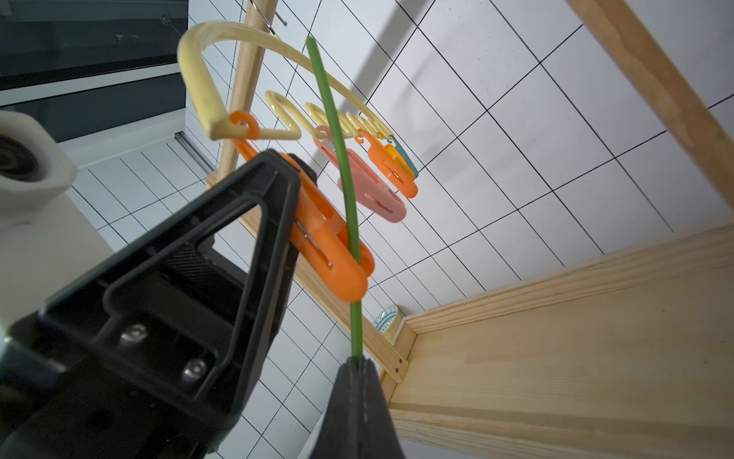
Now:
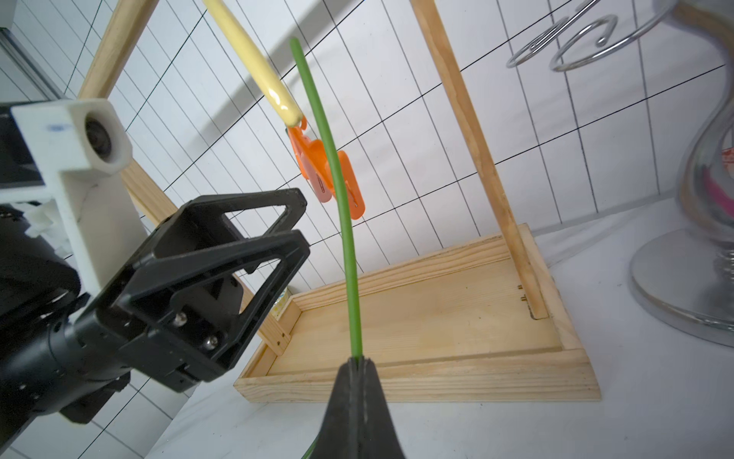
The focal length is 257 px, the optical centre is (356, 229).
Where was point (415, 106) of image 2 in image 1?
[533, 78]
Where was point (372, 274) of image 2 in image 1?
[497, 293]
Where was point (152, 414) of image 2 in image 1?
[295, 425]
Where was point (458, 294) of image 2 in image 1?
[648, 322]
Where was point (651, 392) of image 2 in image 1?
out of view
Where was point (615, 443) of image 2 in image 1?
out of view
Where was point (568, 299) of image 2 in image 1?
out of view
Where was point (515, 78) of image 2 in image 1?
out of view
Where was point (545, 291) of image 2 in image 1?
out of view
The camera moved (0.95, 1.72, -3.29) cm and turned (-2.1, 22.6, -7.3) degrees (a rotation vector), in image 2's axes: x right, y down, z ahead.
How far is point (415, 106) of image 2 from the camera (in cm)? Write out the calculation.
Same point in image 1: (533, 78)
Lens distortion: small, but non-square pixels can throw off triangulation
Depth by eye ≈ 45.5 cm
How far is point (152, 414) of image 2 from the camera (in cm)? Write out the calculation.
Same point in image 1: (295, 425)
Lens distortion: small, but non-square pixels can throw off triangulation
Depth by eye ≈ 66.4 cm
